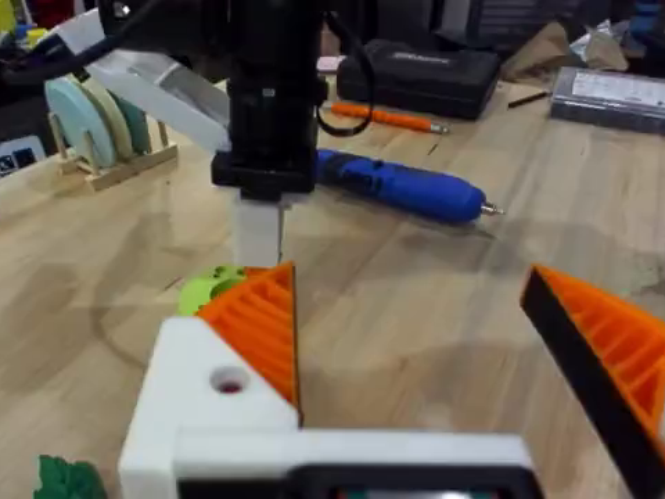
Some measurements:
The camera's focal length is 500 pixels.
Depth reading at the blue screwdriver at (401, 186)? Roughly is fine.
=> 535mm
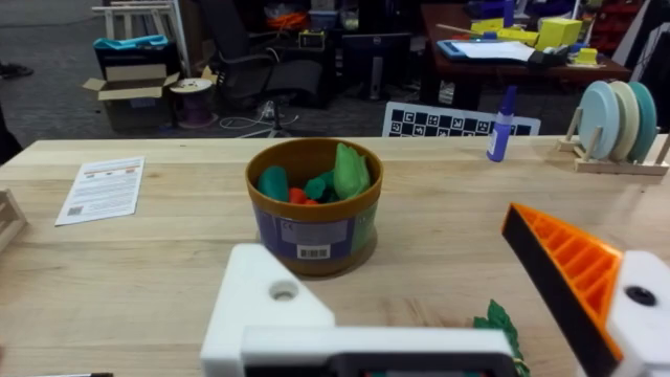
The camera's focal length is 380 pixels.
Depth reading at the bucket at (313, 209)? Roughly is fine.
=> 351mm
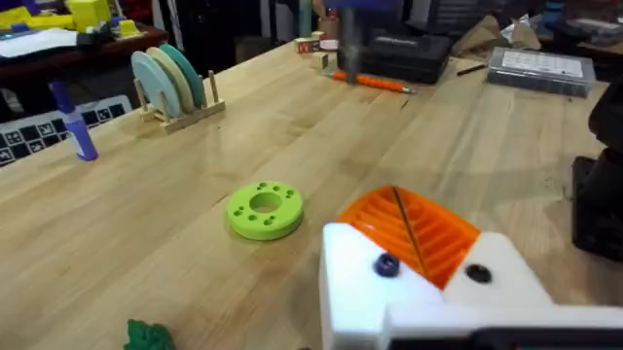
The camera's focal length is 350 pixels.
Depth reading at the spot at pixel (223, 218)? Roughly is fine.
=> 423mm
